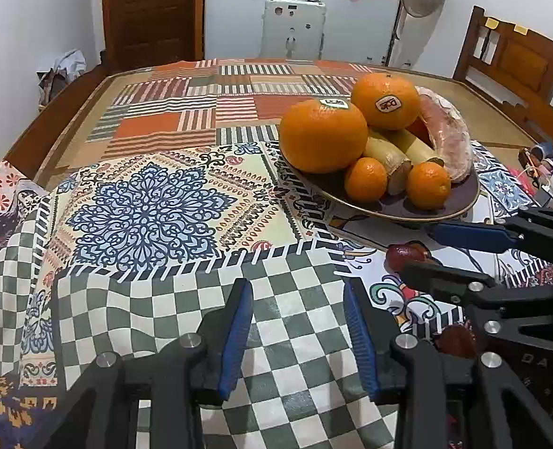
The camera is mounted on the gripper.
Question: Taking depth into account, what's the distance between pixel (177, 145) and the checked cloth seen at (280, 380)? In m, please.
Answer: Straight-line distance, pixel (177, 145) to the checked cloth seen at (280, 380): 0.598m.

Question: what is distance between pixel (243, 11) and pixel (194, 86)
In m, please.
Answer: Straight-line distance, pixel (243, 11) to pixel (194, 86): 1.224m.

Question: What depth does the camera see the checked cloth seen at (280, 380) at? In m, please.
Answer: The checked cloth seen at (280, 380) appears at a camera distance of 0.135m.

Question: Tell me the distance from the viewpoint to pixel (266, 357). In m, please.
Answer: The camera depth at pixel (266, 357) is 0.144m.

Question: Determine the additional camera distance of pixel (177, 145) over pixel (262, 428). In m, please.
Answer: How much farther pixel (177, 145) is than pixel (262, 428) from the camera: 0.506m.

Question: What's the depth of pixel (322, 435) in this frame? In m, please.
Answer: Pixel (322, 435) lies at roughly 0.113m from the camera.

